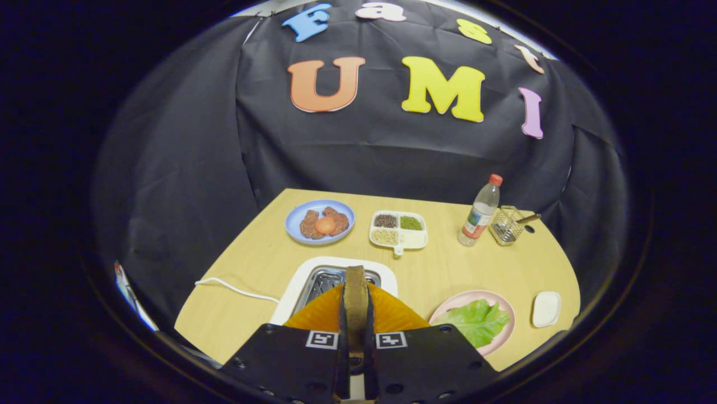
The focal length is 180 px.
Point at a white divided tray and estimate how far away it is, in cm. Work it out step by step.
Pixel: (417, 240)
Edges: (369, 233), (427, 233)
Size in pixels = 427 - 369 = 58 px
Actual size ≈ 16.0 cm
Distance = focal length * actual size / size in pixels = 180 * 16.0 / 58 = 49.7 cm
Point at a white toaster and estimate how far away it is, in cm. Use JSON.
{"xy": [297, 283], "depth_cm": 18.2}
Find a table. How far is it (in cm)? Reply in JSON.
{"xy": [431, 275], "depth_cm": 36.3}
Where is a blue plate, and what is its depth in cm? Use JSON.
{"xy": [294, 221], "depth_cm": 50.0}
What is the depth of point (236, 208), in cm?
62.7
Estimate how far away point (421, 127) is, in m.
0.62
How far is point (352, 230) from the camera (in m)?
0.50
